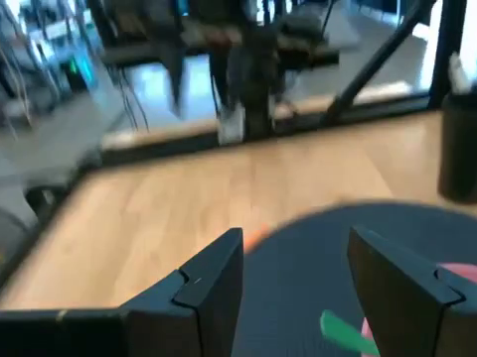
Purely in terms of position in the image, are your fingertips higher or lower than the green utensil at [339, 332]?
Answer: In the image, the fingertips appear higher than the green utensil at [339, 332].
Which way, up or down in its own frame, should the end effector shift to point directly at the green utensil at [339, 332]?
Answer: For pointing at the green utensil at [339, 332], the required vertical shift in the gripper frame is down.
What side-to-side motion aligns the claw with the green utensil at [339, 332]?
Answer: 3.9 centimetres to the right to line up with the green utensil at [339, 332].
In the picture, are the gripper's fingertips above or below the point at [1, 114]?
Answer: The gripper's fingertips appear below the point at [1, 114] in the picture.
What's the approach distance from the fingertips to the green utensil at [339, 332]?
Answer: 6.7 centimetres ahead.
